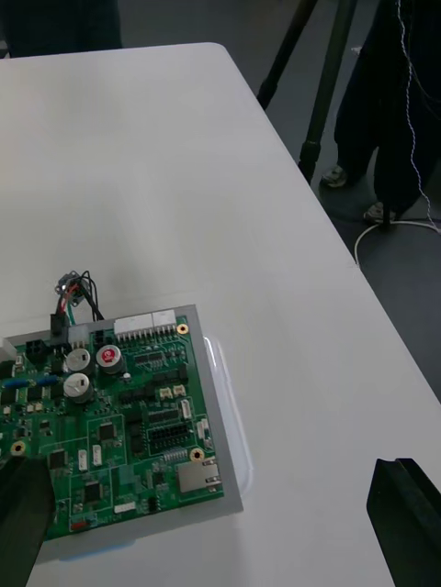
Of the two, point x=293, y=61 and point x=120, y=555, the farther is point x=293, y=61.
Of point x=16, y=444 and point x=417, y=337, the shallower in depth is point x=16, y=444.
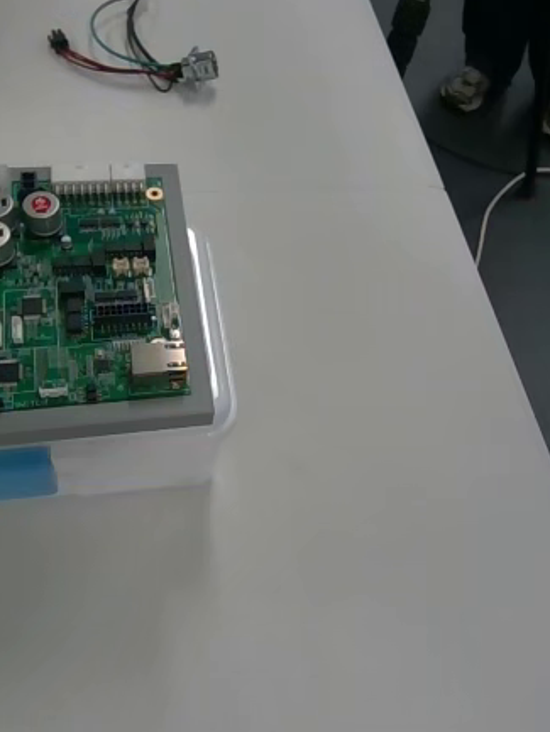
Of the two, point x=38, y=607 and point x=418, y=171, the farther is point x=418, y=171.
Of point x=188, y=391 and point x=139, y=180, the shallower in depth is point x=188, y=391.
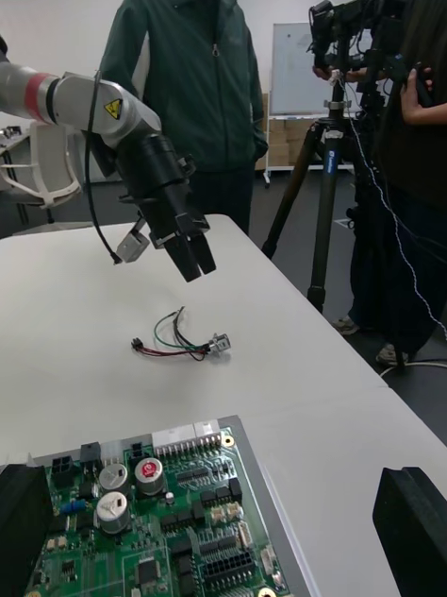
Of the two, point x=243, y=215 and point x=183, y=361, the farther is point x=243, y=215.
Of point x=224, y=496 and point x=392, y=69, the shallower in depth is point x=224, y=496.
